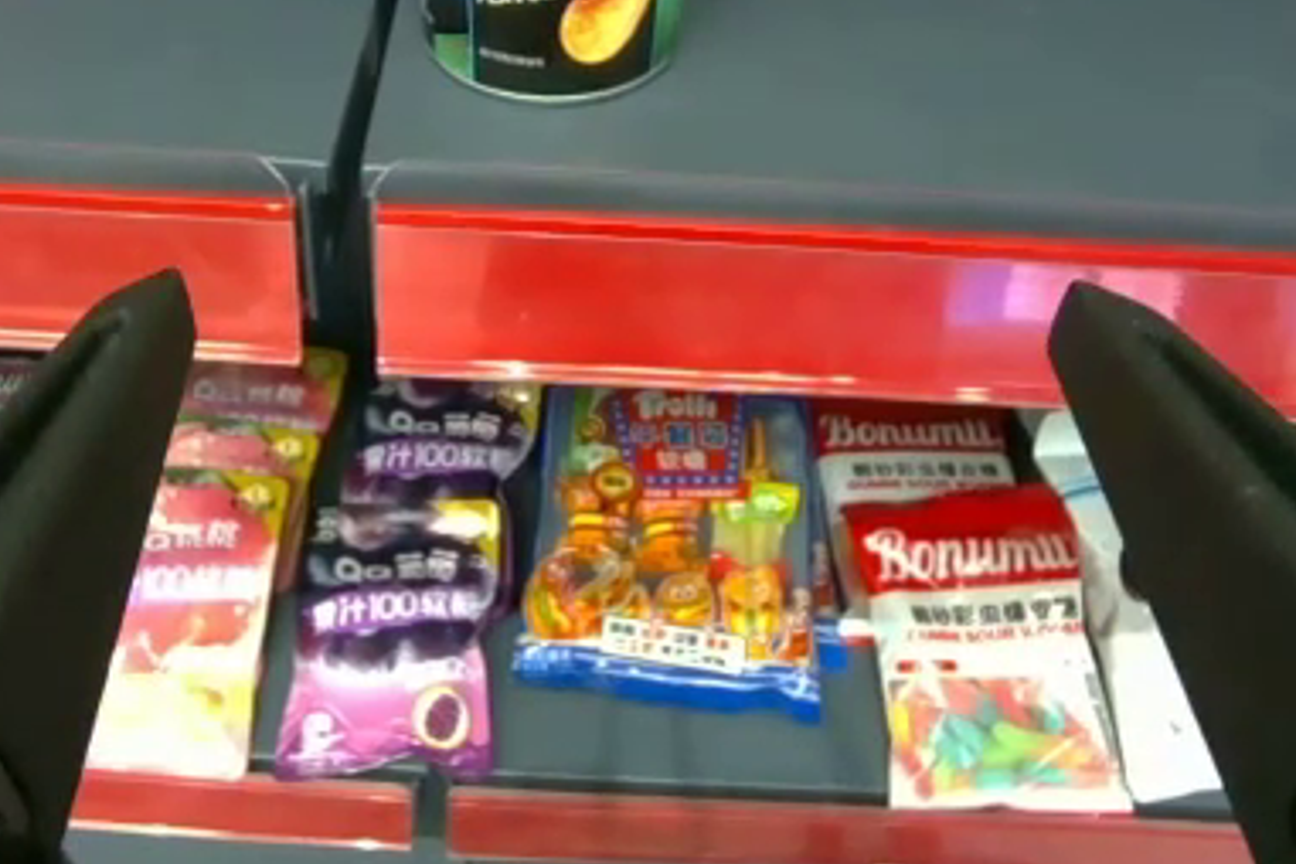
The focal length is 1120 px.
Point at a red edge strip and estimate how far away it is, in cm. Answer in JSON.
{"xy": [515, 824], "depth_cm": 57.0}
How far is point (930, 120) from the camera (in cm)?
26.2
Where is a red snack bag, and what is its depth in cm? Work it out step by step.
Position in the image: (967, 556)
Edge pixels: (959, 494), (1010, 803)
Size in the image = √((1010 − 959)² + (803 − 494)²) = 313 px
Physical size ≈ 16.2 cm
Distance = focal length × physical size ÷ size in the image = 1120 × 16.2 ÷ 313 = 58.0 cm
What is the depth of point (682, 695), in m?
0.577
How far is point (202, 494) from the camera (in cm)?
61.9
